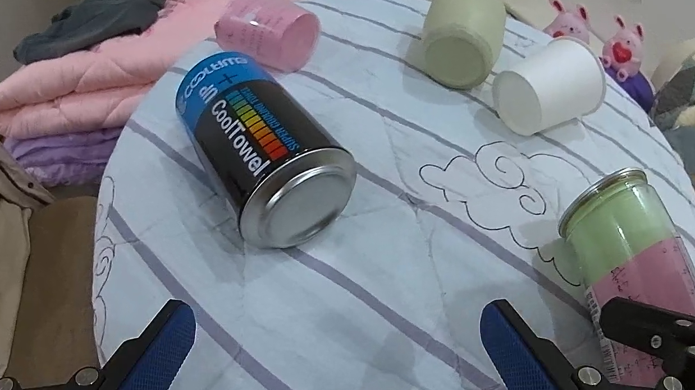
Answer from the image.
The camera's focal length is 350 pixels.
1. Taking error as where the robot ended minus where it should be, in image x increasing rightward: if it should be at the pink cup at (266, 28) but ended at the white paper cup at (548, 90), is the error positive or negative?
Positive.
2. Suppose an object were set at the exact midpoint of the green cup at (461, 34) and the pink cup at (266, 28). Would it show up right of the green cup at (461, 34) in the image?
No.
3. Sliding a ruler held flat across the picture from its top edge downward, which of the white paper cup at (548, 90) or the pink cup at (266, 28) does the ruler reach first?
The pink cup.
